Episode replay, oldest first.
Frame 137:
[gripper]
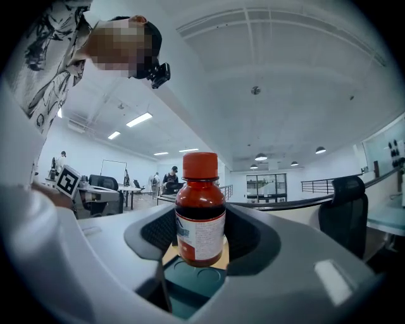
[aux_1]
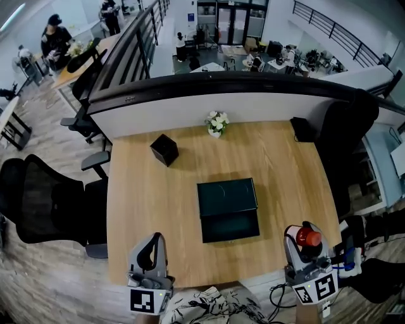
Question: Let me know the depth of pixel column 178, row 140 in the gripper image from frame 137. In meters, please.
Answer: 5.62

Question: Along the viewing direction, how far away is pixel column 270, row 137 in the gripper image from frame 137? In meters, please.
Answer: 4.36

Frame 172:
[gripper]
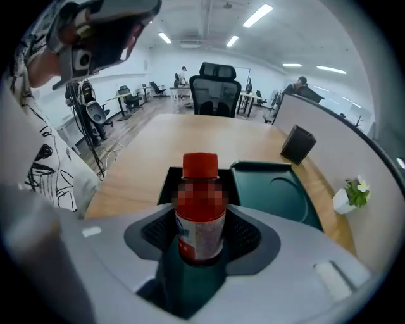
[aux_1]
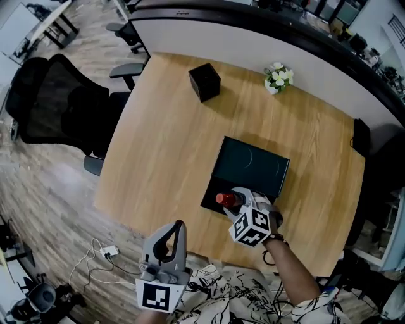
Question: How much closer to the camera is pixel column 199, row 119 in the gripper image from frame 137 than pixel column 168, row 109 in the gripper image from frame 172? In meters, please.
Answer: 1.27

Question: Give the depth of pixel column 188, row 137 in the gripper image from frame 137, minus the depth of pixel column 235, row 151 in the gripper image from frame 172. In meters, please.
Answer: 5.00

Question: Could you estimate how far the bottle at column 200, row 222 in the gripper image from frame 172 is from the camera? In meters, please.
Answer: 0.07

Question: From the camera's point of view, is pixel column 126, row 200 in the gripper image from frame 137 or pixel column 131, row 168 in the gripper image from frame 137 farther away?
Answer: pixel column 131, row 168 in the gripper image from frame 137

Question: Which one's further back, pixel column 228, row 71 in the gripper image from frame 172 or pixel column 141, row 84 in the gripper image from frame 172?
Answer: pixel column 141, row 84 in the gripper image from frame 172

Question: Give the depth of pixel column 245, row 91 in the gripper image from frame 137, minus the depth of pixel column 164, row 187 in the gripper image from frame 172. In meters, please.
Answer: 2.13

